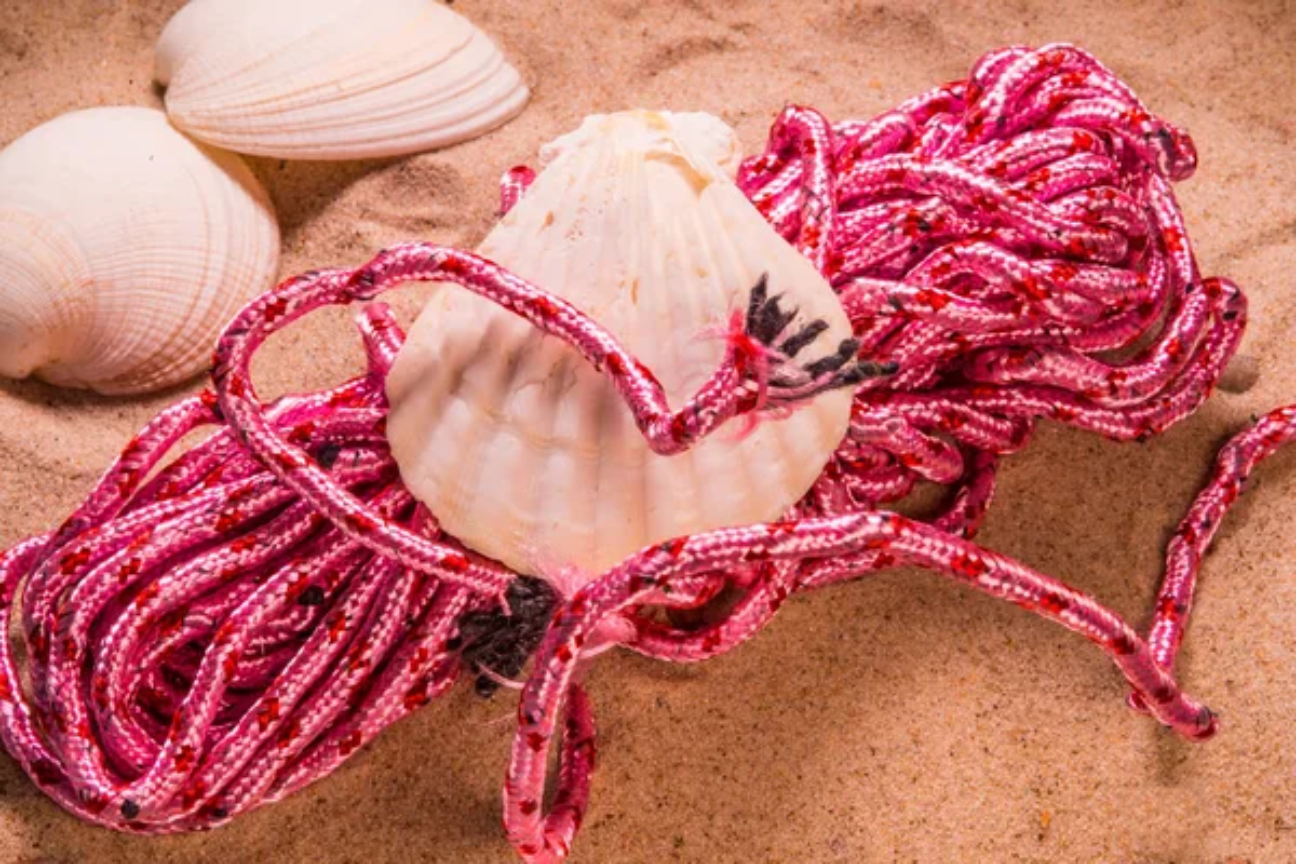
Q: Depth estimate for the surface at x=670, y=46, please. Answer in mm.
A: 581 mm
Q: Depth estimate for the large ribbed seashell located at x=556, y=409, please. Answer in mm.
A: 455 mm
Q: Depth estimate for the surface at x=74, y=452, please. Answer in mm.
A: 532 mm
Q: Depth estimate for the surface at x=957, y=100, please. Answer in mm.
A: 525 mm
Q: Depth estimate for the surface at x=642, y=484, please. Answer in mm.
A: 460 mm
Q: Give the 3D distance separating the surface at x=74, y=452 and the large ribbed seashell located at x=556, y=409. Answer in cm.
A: 14.5 cm
